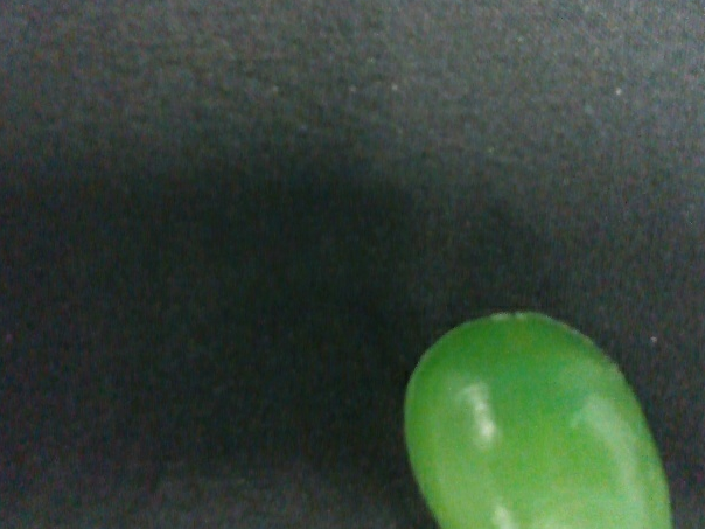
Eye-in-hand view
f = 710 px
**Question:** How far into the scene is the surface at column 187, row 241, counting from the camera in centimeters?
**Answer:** 9.9 centimeters

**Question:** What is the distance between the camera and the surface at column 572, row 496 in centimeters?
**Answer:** 7.4 centimeters

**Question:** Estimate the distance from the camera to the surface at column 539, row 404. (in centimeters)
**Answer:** 7.5 centimeters

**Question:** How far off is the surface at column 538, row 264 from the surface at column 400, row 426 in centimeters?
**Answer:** 2.9 centimeters

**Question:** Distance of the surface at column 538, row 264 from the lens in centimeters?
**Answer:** 9.8 centimeters

